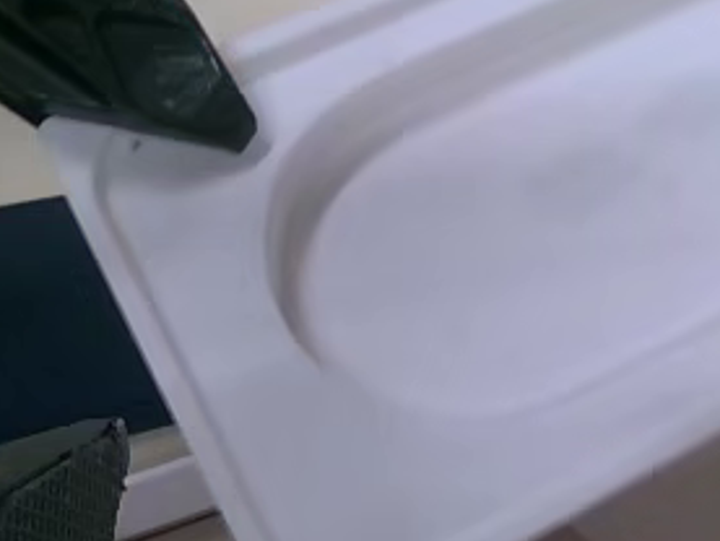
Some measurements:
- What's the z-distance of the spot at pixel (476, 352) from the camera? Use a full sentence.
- Seen from the camera, the spot at pixel (476, 352) lies at a depth of 141mm.
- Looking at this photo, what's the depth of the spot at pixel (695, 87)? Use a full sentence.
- The spot at pixel (695, 87) sits 156mm from the camera.
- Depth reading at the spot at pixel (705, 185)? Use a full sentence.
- The spot at pixel (705, 185) appears at a camera distance of 149mm.
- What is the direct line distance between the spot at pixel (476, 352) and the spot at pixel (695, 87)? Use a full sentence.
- The real-world distance between the spot at pixel (476, 352) and the spot at pixel (695, 87) is approximately 54mm.
